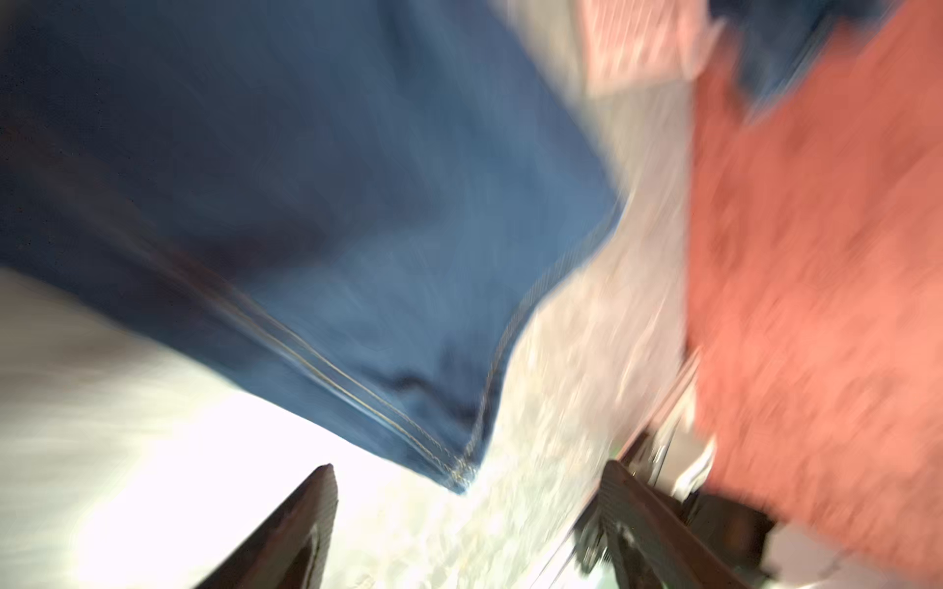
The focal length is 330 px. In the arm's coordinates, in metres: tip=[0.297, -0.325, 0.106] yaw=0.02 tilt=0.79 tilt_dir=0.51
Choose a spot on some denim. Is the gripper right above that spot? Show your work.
Denim: pixel (316, 187)
Spot straight below the gripper: (338, 383)
Offset right in the picture ~ -0.008 m
Offset up in the picture ~ 0.086 m
Picture right, in the arm's axes = (cos(yaw), sin(yaw)) = (cos(0.02), sin(0.02)) = (1.000, 0.020)
Picture up, in the arm's axes = (-sin(yaw), cos(yaw)) = (-0.020, 1.000)
Move = offset right * picture right + offset up * picture up = -0.008 * (1.000, 0.020) + 0.086 * (-0.020, 1.000) = (-0.010, 0.086) m
Goal = tip + move = (0.297, -0.325) + (-0.010, 0.086) = (0.287, -0.239) m
Length of the move = sqrt((-0.010)**2 + 0.086**2) = 0.087 m
Lined up (within 0.02 m)? 0.087 >= 0.02, so no
